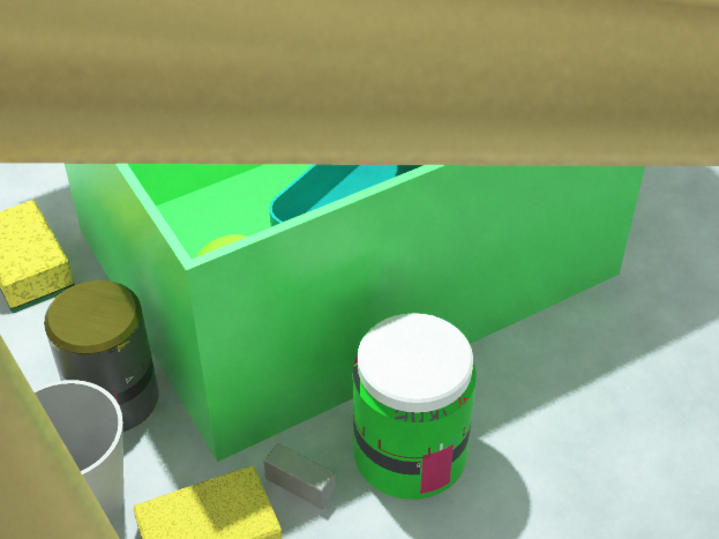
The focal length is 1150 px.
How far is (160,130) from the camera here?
24.0 centimetres

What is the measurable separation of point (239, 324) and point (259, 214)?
0.982ft

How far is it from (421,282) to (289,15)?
64.7 centimetres

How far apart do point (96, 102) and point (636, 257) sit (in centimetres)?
88.0

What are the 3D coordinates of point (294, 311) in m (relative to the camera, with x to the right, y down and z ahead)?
(-0.047, 0.030, 0.827)

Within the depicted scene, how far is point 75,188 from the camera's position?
101.0 centimetres

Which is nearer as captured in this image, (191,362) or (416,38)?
(416,38)

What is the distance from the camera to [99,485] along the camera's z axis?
80.7 cm

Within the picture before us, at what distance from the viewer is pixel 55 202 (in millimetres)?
1105

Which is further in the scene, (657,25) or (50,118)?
(657,25)

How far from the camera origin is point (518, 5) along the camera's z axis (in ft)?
0.94

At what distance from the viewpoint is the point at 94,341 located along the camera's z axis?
841 millimetres

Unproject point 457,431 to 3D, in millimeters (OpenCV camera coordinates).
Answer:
(70, 116, 827)

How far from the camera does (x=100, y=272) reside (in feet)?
3.41

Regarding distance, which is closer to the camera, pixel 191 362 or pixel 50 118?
pixel 50 118

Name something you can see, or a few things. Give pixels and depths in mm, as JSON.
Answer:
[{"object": "jar", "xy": [412, 405], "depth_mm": 790}, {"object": "sponge", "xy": [23, 255], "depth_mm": 1002}, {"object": "block", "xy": [300, 476], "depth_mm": 859}]

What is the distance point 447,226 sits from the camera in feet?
2.81

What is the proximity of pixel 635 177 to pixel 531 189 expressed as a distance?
0.12 meters
